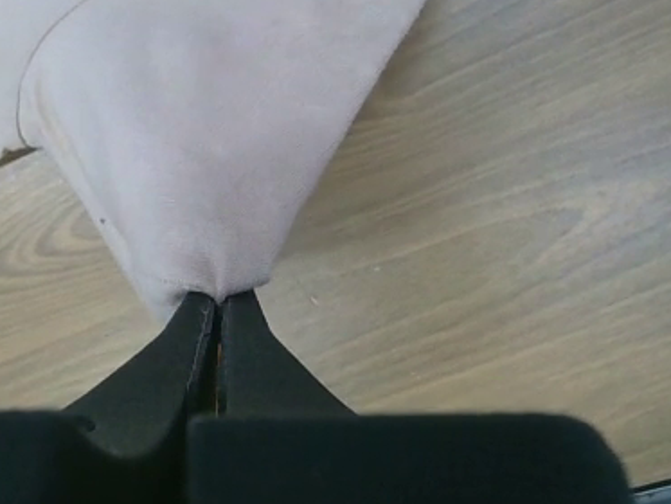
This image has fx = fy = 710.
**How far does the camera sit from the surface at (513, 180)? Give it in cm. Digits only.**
28.4

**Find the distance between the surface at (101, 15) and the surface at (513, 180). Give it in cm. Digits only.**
17.9

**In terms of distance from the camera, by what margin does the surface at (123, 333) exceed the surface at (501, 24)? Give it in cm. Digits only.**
5.2

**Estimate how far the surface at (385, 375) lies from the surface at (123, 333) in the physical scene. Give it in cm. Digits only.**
12.0

